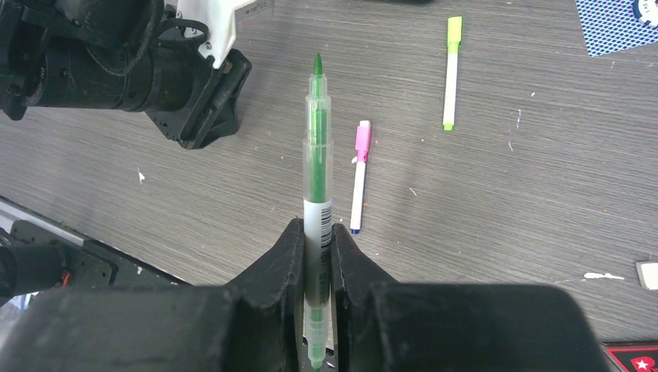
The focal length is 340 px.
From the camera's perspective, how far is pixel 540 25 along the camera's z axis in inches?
11.88

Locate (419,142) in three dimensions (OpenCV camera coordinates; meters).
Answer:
(0.092, -0.046, 0.326)

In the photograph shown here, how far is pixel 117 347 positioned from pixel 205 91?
27.5 centimetres

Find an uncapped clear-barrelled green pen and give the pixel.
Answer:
(316, 139)

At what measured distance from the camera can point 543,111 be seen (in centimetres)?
29.6

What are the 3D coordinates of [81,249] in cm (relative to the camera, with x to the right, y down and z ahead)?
(-32.2, 7.9, 43.9)

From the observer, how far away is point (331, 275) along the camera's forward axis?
121mm

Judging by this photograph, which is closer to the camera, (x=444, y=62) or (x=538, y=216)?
(x=538, y=216)

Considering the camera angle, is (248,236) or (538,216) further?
(248,236)

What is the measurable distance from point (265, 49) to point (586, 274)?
385 mm

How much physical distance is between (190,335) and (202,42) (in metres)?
0.280

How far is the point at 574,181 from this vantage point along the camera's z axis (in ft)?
0.934

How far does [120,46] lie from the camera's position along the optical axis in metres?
0.204

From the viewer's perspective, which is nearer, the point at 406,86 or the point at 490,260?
the point at 490,260

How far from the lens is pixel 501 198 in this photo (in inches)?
11.84

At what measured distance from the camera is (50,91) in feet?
0.627

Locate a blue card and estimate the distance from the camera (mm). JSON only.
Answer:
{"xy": [615, 25], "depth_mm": 284}

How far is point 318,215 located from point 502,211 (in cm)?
24.7

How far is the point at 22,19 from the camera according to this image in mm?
165
